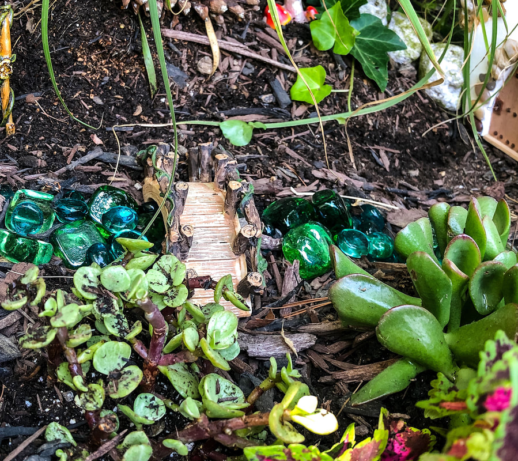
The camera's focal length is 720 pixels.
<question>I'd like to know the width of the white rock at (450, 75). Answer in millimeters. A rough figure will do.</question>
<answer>34</answer>
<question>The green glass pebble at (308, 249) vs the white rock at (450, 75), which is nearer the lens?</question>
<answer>green glass pebble</answer>
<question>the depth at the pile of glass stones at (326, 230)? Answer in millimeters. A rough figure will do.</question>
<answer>434</answer>
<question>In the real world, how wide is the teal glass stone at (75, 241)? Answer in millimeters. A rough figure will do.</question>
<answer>29</answer>
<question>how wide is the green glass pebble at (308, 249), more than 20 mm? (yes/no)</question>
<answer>Yes</answer>
